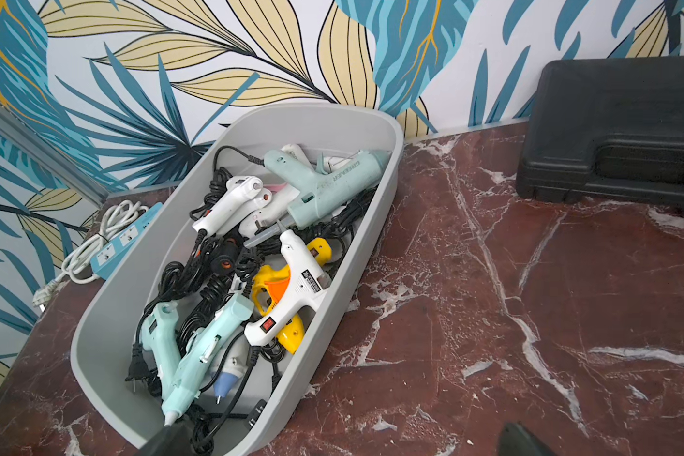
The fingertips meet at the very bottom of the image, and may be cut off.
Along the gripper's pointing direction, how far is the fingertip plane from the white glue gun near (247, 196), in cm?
38.2

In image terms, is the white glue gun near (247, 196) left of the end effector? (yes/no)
Yes.

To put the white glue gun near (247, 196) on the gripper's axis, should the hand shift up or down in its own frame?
down

